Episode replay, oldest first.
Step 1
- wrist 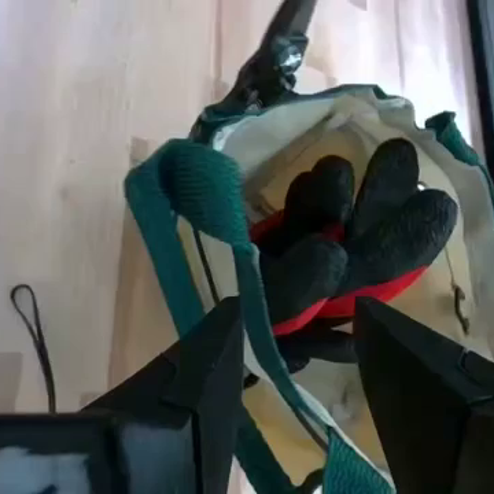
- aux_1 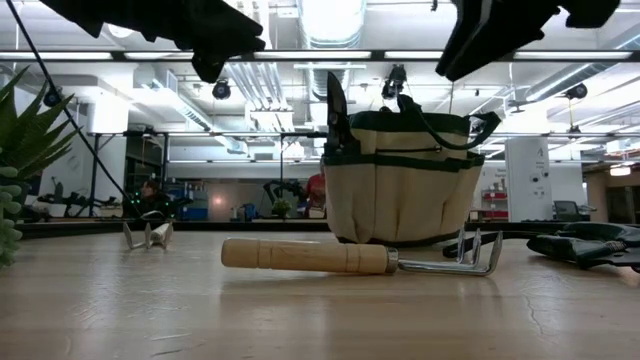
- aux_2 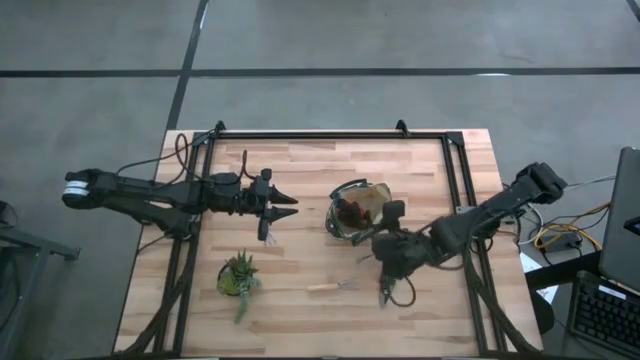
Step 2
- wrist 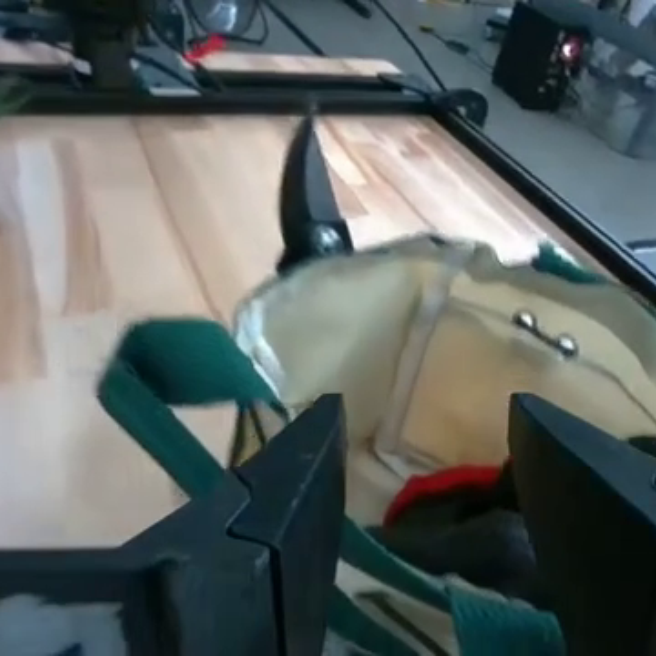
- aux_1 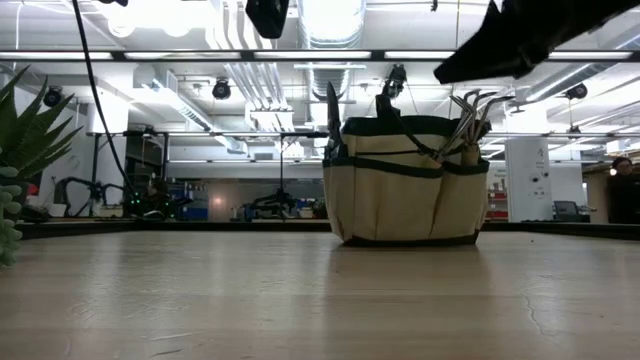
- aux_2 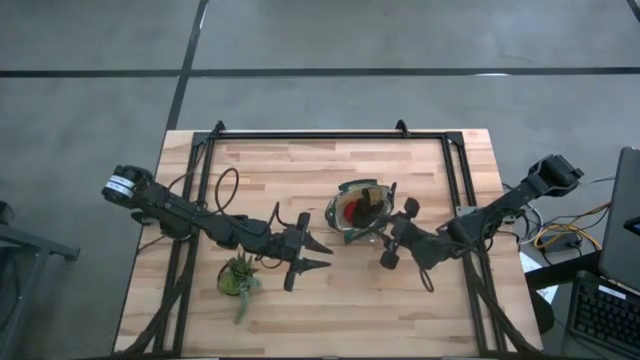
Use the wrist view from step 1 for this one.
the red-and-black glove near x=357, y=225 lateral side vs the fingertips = Right.
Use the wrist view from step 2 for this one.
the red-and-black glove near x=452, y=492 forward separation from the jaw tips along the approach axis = 73 mm.
